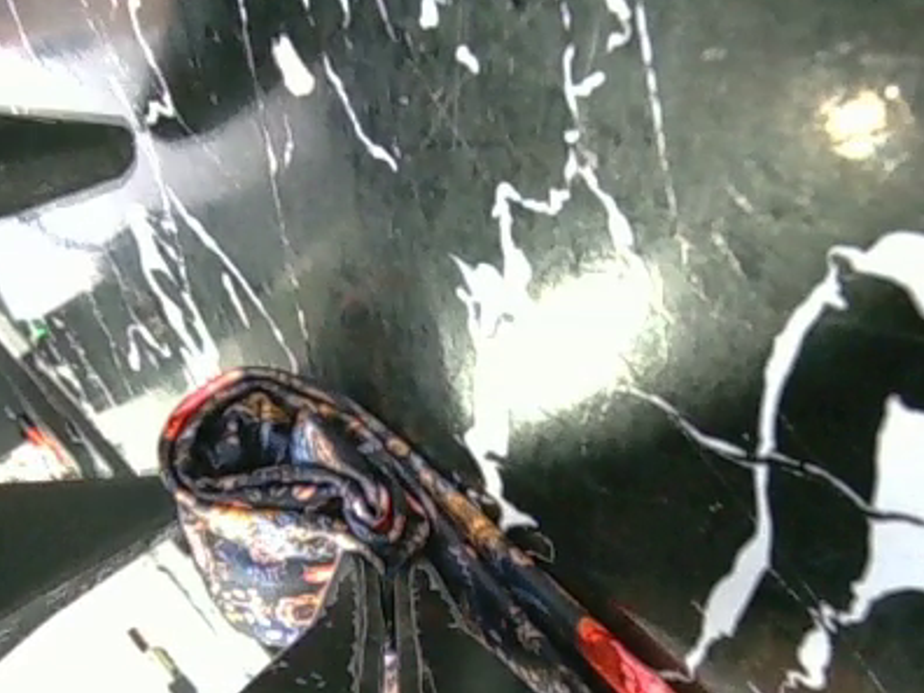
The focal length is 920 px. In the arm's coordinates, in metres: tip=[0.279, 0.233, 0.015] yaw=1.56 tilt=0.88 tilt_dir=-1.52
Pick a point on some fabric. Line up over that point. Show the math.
Fabric: at (285, 477)
Where the gripper would land: (433, 538)
Error right in the picture ~ -0.015 m
Error up in the picture ~ 0.016 m
Picture right, in the arm's axes = (cos(yaw), sin(yaw)) = (cos(1.56), sin(1.56)) = (0.011, 1.000)
Picture up, in the arm's axes = (-sin(yaw), cos(yaw)) = (-1.000, 0.011)
Move = error right * picture right + error up * picture up = -0.015 * (0.011, 1.000) + 0.016 * (-1.000, 0.011) = (-0.016, -0.015) m
Target = tip + move = (0.279, 0.233) + (-0.016, -0.015) = (0.263, 0.218) m
Length of the move = sqrt((-0.016)**2 + (-0.015)**2) = 0.022 m
Lined up to begin with (within 0.02 m)? 0.022 >= 0.02, so no
